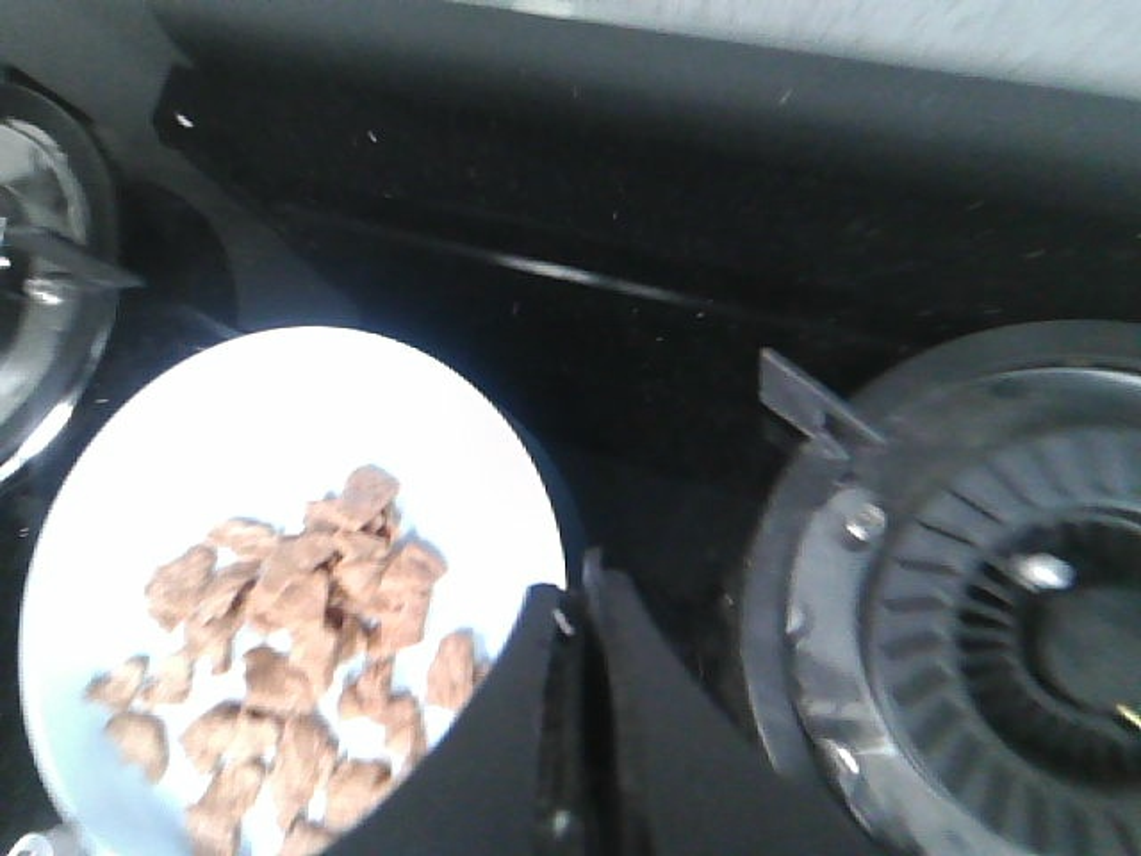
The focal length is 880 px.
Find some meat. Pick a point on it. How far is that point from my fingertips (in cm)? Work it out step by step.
Where the fingertips would meet: at (587, 648), depth ~ 11.7 cm
Meat: at (136, 732), depth ~ 29.4 cm
Ahead = object depth - fingertip depth = 29.4 - 11.7 = 17.7 cm
Right of the fingertips ~ -14.5 cm
Down from the fingertips ~ 7.6 cm
Total distance = sqrt(ahead**2 + right**2 + down**2) = sqrt(17.7**2 + (-14.5)**2 + 7.6**2) = 24.1 cm
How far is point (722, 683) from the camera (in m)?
0.266
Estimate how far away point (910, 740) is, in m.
0.224
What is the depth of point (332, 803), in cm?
27.4
